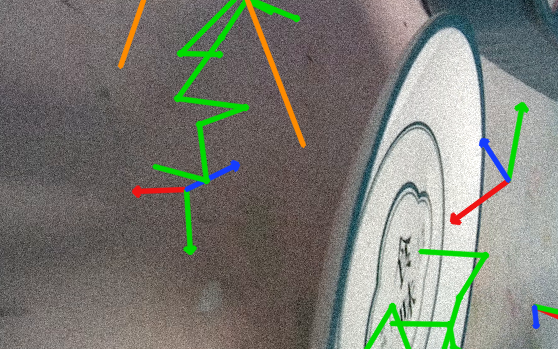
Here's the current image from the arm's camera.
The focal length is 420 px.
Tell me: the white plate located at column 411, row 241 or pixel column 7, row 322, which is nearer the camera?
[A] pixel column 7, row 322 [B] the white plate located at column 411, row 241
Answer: A
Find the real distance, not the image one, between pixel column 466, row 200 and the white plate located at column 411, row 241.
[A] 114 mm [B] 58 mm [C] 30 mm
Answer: B
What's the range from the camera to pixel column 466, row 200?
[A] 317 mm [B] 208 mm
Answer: B
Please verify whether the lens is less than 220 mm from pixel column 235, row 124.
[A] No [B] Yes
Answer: B
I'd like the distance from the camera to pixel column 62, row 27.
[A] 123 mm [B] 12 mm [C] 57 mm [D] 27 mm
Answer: A
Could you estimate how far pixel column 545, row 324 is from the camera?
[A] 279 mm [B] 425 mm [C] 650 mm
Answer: B
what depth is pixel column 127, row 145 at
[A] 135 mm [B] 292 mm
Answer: A
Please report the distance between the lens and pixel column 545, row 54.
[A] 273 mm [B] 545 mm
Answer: A
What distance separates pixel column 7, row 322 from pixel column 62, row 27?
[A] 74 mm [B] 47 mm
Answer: A
